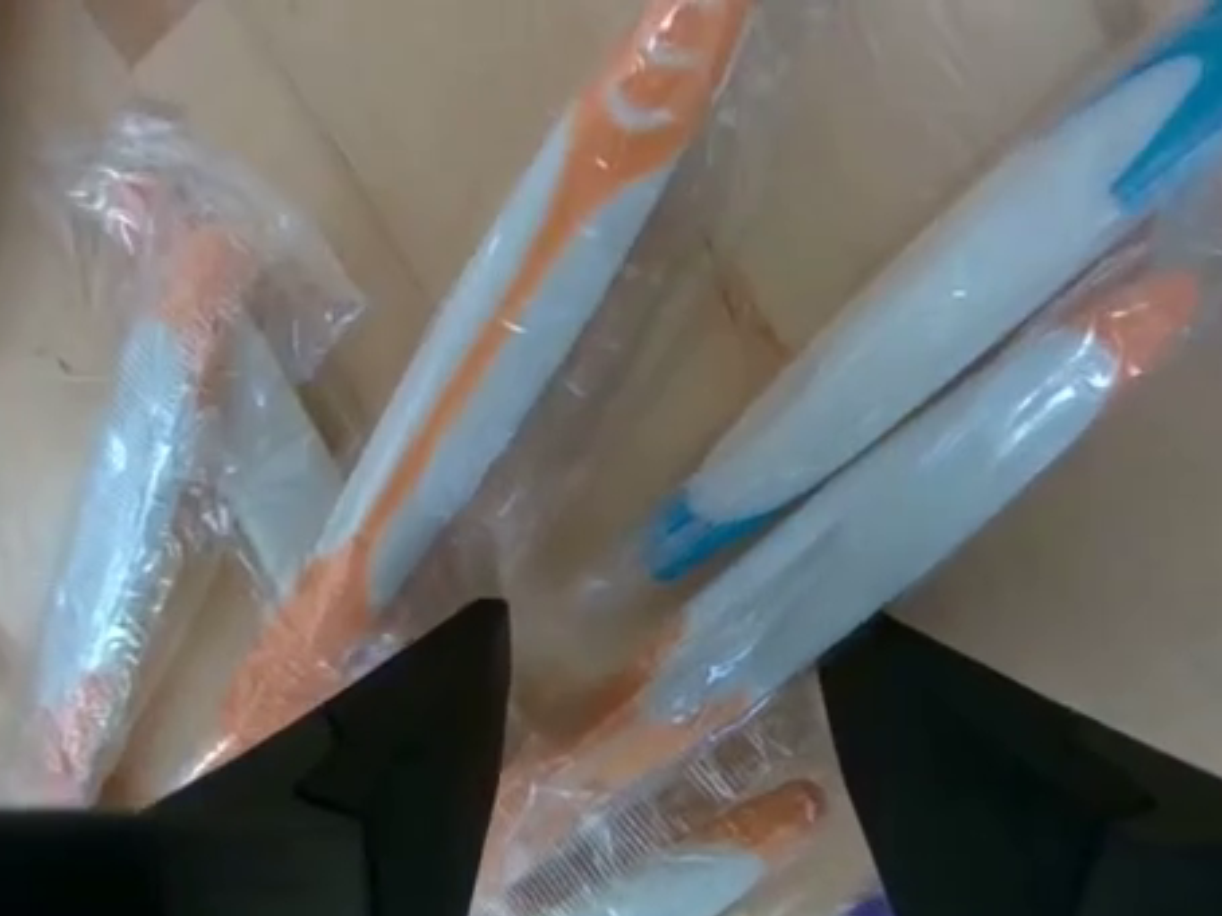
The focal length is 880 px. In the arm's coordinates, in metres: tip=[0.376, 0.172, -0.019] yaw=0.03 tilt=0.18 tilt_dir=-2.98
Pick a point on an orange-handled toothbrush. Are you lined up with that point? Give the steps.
Orange-handled toothbrush: at (492, 350)
Where the gripper would land: (670, 634)
Offset right in the image ≈ -0.017 m
Offset up in the image ≈ 0.039 m
Image right, in the arm's axes = (cos(yaw), sin(yaw)) = (cos(0.03), sin(0.03)) = (1.000, 0.030)
Image up, in the arm's axes = (-sin(yaw), cos(yaw)) = (-0.030, 1.000)
Move = offset right × image right + offset up × image up = -0.017 × (1.000, 0.030) + 0.039 × (-0.030, 1.000) = (-0.018, 0.038) m
New position = tip + move = (0.376, 0.172) + (-0.018, 0.038) = (0.358, 0.210) m
Distance to move = √((-0.018)² + 0.038²) = 0.042 m
Lined up (within 0.02 m)? 0.042 ≥ 0.02, so no
